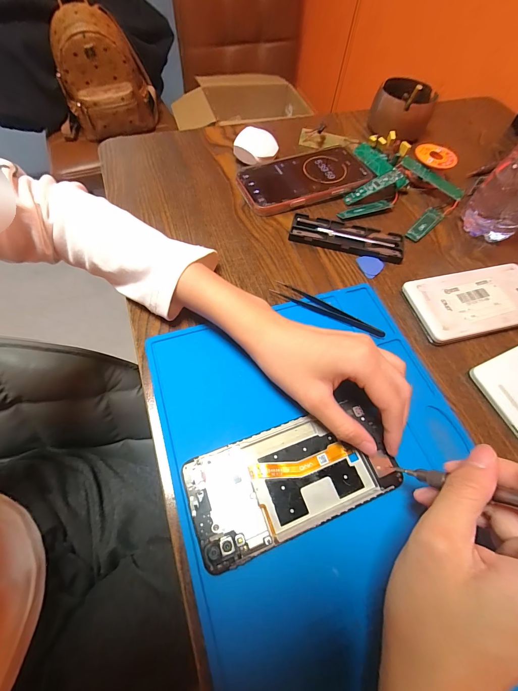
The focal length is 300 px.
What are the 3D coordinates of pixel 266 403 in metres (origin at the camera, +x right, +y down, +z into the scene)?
(0.006, 0.047, 0.241)

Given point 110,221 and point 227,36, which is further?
point 227,36

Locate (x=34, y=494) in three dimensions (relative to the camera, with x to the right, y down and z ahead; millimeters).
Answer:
(-281, 186, 370)

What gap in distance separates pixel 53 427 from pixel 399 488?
1.636 feet

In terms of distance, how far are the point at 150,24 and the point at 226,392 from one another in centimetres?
129.9

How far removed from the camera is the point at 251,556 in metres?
0.189

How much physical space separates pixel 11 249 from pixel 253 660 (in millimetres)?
341

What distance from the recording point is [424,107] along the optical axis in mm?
416

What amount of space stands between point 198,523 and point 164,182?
37.3cm

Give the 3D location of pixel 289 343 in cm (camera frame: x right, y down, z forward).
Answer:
(2.2, -0.2, 21.5)

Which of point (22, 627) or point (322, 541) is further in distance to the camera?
point (22, 627)

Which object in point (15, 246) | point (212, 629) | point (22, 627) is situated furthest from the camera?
point (22, 627)

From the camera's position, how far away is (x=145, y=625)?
0.996 ft

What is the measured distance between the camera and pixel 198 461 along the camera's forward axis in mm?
213

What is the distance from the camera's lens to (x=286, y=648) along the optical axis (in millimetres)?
170

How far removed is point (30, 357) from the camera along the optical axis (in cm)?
41.9

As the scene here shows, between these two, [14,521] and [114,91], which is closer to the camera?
[14,521]

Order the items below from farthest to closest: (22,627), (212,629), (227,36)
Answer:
(227,36) > (22,627) > (212,629)

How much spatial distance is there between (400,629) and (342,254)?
0.303 metres

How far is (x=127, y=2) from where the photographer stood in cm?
90.7

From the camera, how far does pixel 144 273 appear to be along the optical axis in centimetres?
24.9

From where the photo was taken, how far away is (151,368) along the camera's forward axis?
25.1cm

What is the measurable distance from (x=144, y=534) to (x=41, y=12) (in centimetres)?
122.6
